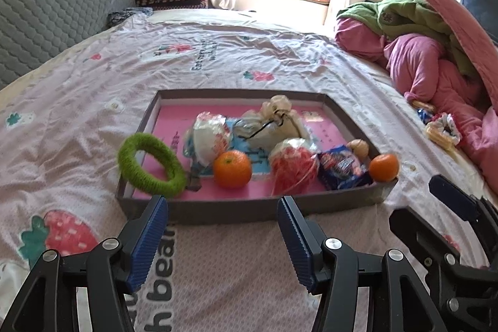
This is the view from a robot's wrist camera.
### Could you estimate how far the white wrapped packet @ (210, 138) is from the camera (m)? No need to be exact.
0.23 metres.

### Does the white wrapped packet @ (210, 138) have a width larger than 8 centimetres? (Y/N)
N.

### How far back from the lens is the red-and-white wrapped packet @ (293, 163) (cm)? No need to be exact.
20 centimetres.

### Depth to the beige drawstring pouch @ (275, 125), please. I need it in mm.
257 millimetres.

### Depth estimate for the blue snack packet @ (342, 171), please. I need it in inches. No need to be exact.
8 inches.

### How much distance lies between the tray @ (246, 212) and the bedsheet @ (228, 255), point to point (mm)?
42 millimetres.

